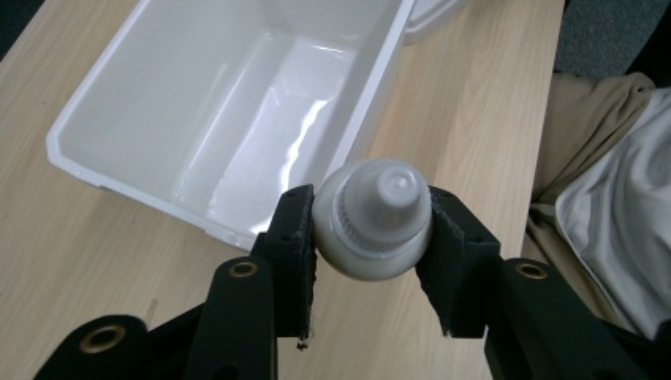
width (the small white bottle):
30 millimeters
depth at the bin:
301 millimeters
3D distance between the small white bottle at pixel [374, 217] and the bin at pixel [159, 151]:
279 millimeters
